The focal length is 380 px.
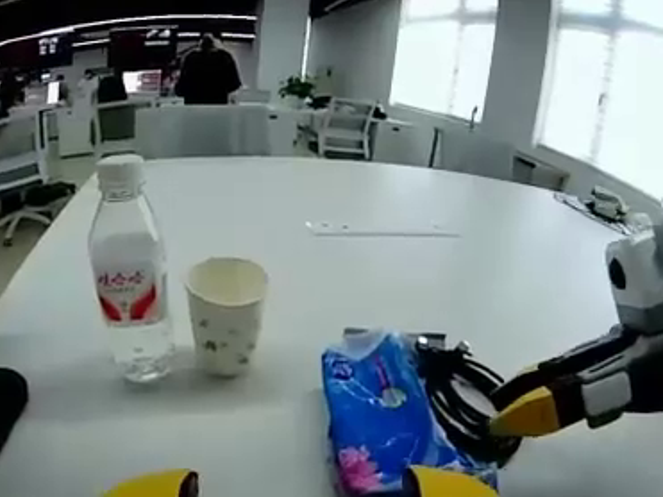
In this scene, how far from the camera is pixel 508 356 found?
366 mm

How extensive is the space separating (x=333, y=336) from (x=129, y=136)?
240.6 cm

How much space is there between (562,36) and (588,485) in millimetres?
3270

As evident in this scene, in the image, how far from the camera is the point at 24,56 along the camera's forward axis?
218.4cm

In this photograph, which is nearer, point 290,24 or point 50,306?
point 50,306

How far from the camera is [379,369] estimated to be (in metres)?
0.274

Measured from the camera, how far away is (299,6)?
533.4 centimetres

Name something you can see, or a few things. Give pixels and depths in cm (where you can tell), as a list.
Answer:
- clear plastic water bottle [131,279]
- blue tissue pack [372,431]: 22.5 cm

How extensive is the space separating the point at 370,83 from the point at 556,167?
3.192 meters

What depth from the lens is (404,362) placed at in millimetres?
270

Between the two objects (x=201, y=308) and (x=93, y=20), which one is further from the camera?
(x=93, y=20)

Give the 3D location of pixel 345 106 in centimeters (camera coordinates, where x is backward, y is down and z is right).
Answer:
(-338.7, -134.2, 15.0)

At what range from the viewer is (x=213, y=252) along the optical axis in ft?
1.598

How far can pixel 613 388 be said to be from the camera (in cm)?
16.8

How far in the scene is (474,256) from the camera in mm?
611

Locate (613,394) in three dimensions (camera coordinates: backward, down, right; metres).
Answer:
(-0.168, 0.077, 0.173)

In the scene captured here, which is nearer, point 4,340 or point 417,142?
point 4,340

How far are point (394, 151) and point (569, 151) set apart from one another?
5.443 feet
